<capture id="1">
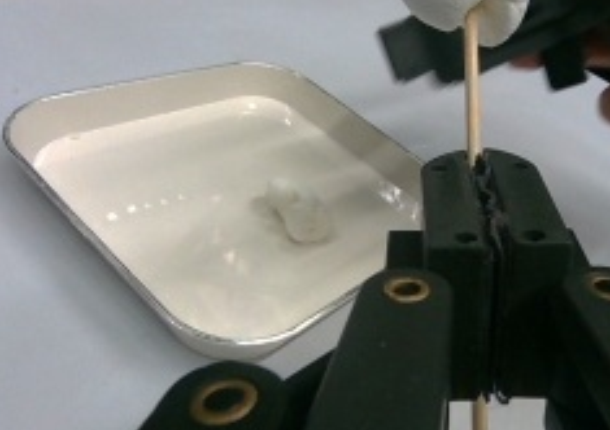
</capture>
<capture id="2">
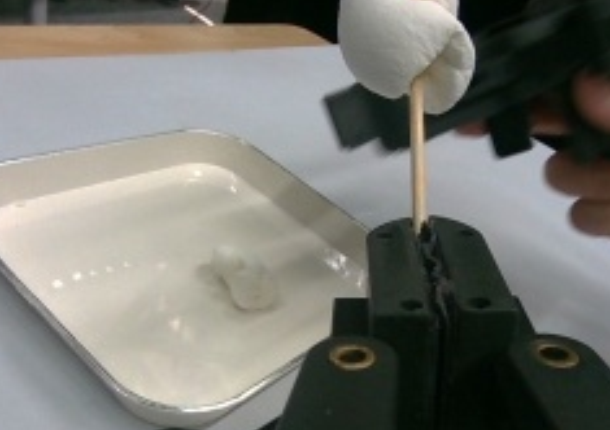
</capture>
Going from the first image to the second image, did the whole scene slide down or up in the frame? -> down
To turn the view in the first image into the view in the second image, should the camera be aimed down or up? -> up
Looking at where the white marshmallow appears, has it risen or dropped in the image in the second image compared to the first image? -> dropped
